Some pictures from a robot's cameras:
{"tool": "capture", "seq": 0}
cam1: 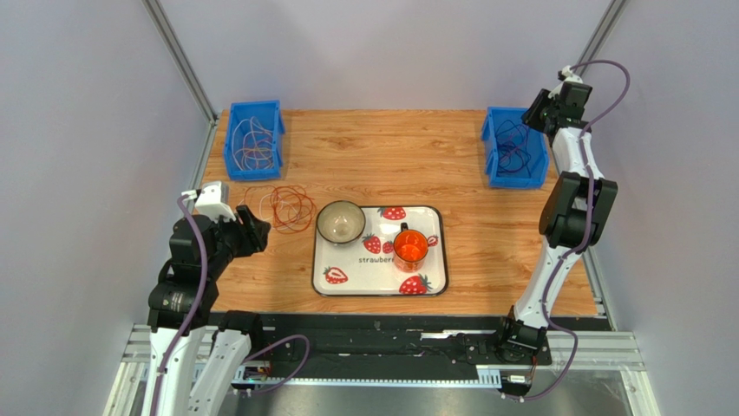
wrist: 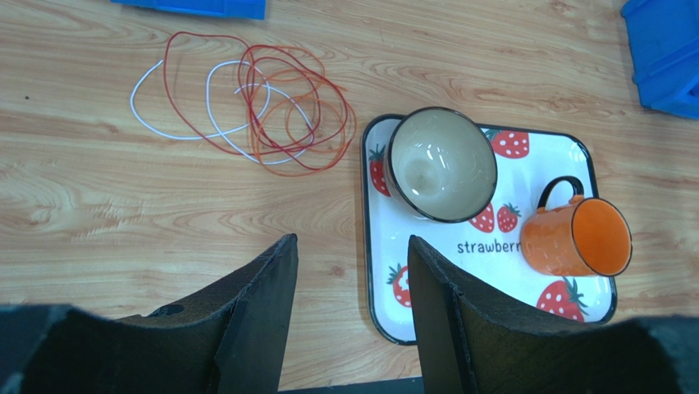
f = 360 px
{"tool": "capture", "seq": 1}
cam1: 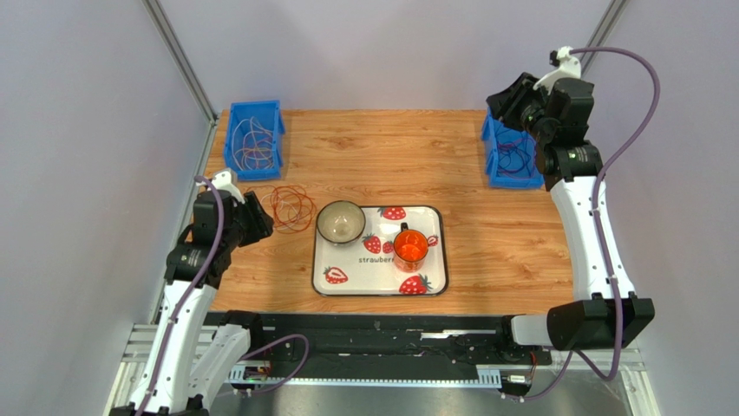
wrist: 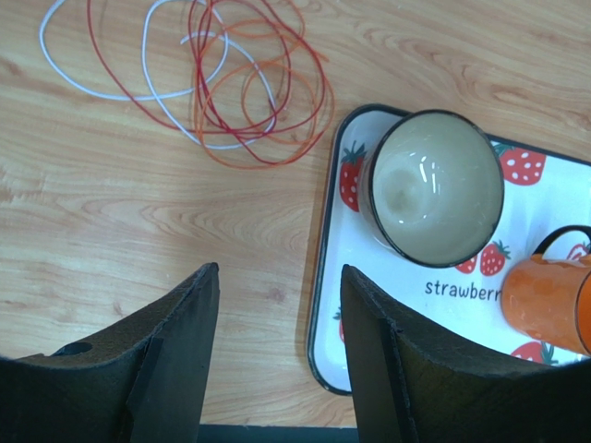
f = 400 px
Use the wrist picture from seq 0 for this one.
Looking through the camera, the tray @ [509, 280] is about 0.45 metres away.
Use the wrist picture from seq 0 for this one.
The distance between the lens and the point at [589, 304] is 0.47 metres.
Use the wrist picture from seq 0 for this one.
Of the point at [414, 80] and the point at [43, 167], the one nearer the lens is the point at [43, 167].
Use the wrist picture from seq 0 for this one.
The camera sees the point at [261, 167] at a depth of 0.39 metres.
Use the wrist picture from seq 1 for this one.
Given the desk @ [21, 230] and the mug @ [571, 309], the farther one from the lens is the mug.
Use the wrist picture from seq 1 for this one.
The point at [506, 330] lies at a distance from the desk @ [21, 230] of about 0.47 metres.
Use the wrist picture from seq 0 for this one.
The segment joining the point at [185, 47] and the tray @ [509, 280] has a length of 0.48 metres.
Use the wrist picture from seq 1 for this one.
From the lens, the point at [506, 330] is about 0.43 metres away.
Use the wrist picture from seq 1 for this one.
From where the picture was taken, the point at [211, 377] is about 0.33 metres away.
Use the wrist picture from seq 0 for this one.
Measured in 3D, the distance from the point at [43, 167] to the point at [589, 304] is 0.65 metres.
